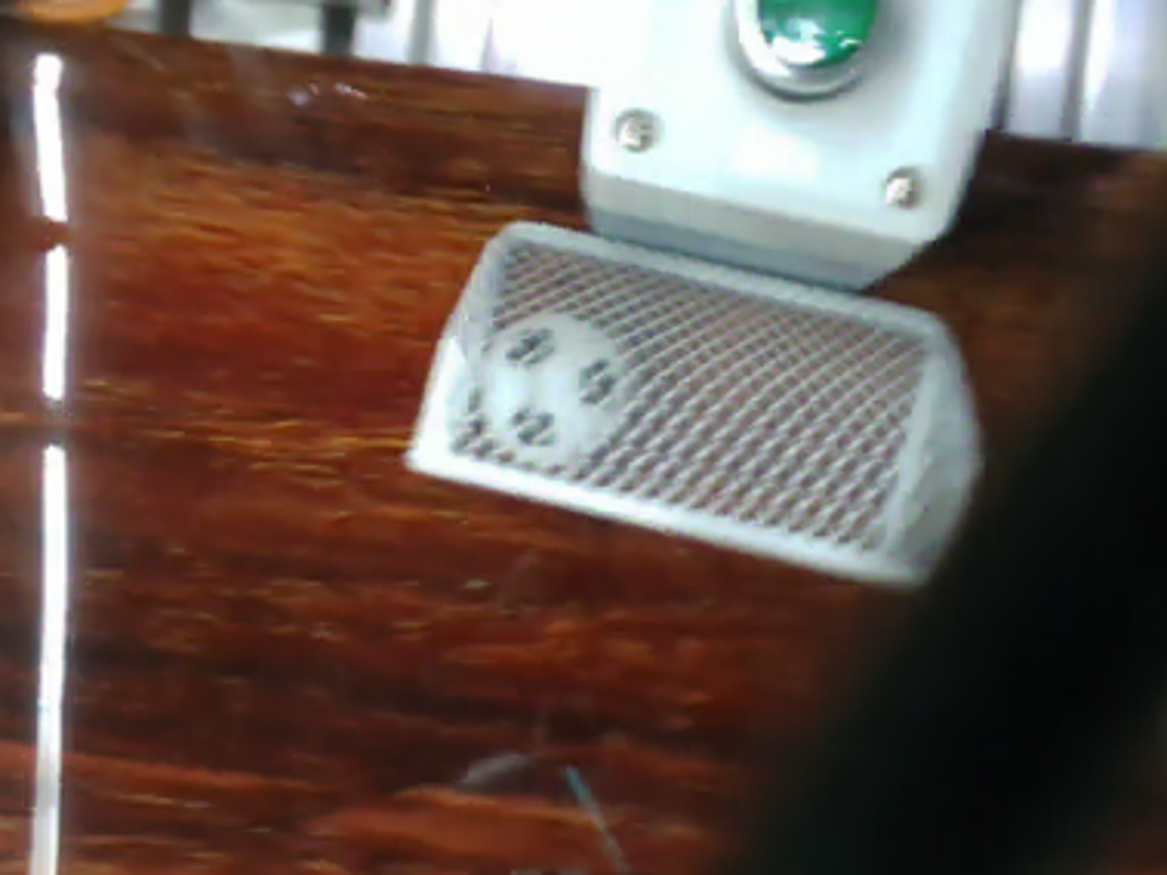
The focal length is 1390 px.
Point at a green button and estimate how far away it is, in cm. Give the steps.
Pixel: (829, 41)
Edges: (759, 18), (876, 18)
Apparent span = 876 - 759 = 117 px
Actual span ≈ 2.1 cm
Depth = focal length × actual span / apparent span = 1390 × 2.1 / 117 = 24.9 cm
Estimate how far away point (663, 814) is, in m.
0.343
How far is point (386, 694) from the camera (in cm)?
34.3
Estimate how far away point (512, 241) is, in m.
0.330
